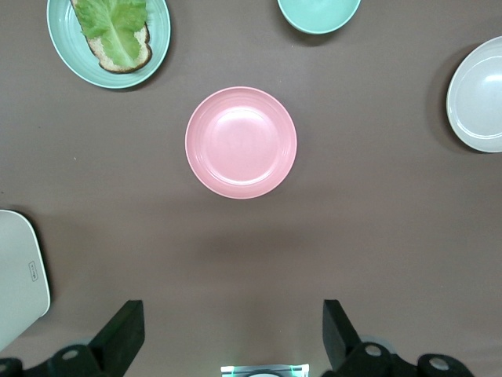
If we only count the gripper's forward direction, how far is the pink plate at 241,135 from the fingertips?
40.3 centimetres
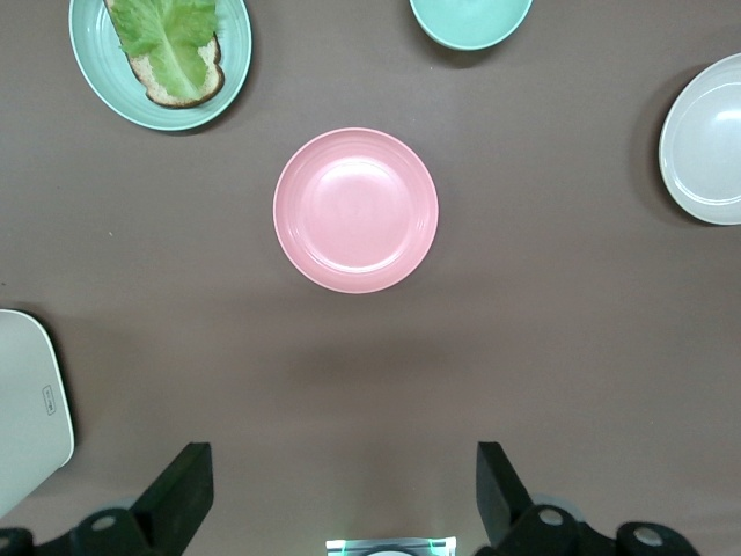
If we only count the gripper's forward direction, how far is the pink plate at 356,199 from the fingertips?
40.3 centimetres
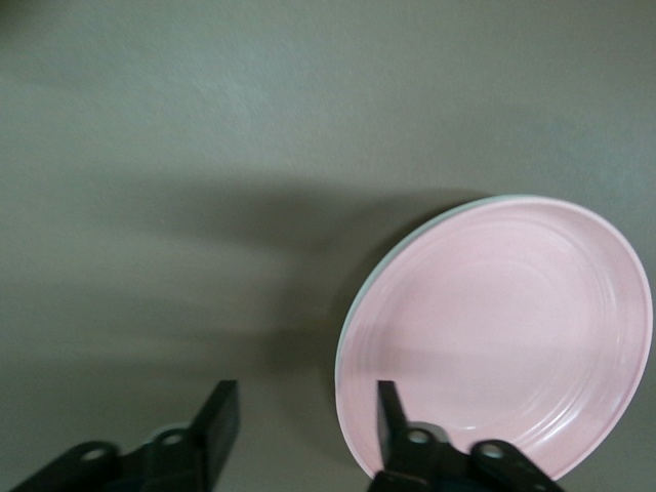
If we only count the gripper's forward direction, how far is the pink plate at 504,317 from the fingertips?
8.5 centimetres
